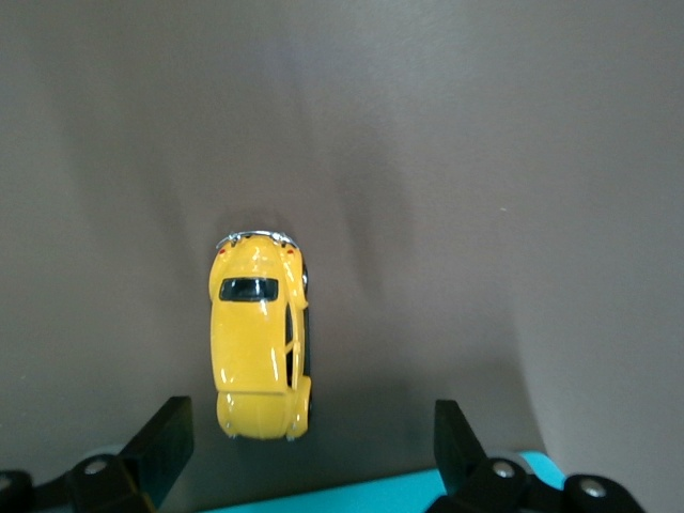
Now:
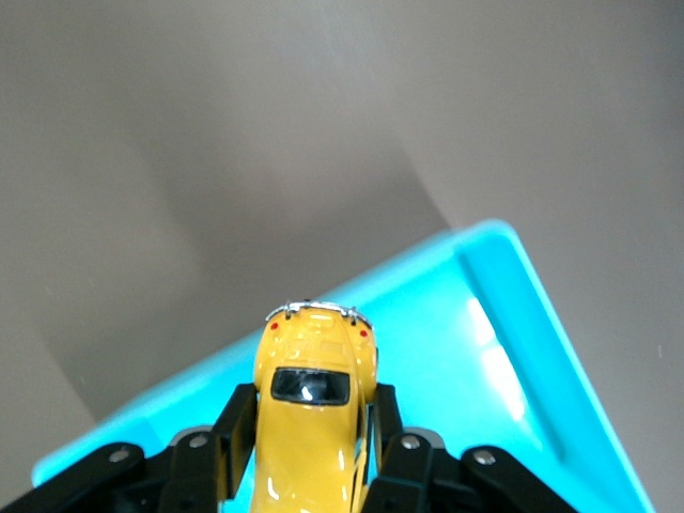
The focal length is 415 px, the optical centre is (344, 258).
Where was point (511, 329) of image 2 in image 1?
out of view
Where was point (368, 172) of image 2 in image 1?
[455, 345]
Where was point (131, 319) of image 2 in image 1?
[71, 445]
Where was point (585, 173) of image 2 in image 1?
out of view
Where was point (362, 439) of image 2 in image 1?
moved
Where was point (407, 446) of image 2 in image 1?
on the gripper
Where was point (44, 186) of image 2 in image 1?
out of view
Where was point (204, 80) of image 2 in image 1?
[256, 152]
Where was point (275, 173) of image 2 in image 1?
[323, 311]
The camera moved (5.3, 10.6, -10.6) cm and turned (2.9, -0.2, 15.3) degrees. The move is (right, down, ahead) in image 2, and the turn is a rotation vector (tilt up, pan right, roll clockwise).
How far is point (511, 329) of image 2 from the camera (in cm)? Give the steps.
Match in image 1: out of view, so can't triangulate
Depth ≈ 32.4 cm
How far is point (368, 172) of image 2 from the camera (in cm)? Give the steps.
Match in image 1: (455, 345)
Lens distortion: small
Corrected for the turn = (455, 345) rotated by (-2.9, 0.2, -15.3) degrees = (480, 334)
Shift in y = 334 - 172 = 162 px
Pixels from centre = 334 - 258 = 76 px
Depth = (focal length * move down - pixels from centre * move ahead) / shift = (415 * 10.6 - 76 * (-10.6)) / 162 = (4399 - (-805.6)) / 162 = 5204.6 / 162 = 32.1 cm
